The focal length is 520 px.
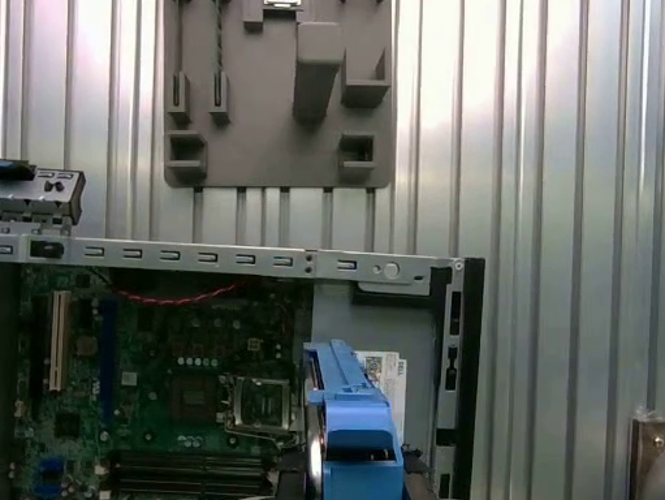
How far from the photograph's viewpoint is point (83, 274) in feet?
1.448

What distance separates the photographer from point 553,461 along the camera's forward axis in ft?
1.596

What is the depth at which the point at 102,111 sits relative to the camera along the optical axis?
1.536ft

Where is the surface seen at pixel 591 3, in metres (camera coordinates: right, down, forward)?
(0.246, -0.234, 0.511)

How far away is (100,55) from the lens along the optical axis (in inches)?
18.54

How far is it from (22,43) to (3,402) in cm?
32.4

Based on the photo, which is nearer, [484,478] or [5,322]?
[5,322]

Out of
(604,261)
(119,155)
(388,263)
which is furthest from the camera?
(604,261)

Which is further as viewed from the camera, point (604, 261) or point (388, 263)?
point (604, 261)

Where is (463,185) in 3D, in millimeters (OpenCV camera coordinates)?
(122, -60, 491)

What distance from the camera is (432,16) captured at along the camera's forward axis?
49.8 centimetres

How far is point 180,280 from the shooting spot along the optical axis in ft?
1.014

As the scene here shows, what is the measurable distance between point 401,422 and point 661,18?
0.470m

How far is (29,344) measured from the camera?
1.422 ft

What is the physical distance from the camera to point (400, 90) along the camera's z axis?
1.614 feet

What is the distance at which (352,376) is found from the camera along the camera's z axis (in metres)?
0.184

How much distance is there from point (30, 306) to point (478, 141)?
1.420 ft

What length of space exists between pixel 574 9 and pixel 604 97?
8.7cm

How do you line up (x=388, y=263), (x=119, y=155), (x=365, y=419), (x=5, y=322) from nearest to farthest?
(x=365, y=419), (x=388, y=263), (x=5, y=322), (x=119, y=155)

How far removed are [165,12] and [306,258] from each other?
1.008 feet

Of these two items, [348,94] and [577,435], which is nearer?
[348,94]

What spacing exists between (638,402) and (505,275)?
17.9 cm

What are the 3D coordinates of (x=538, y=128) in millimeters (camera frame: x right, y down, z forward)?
(193, -114, 500)
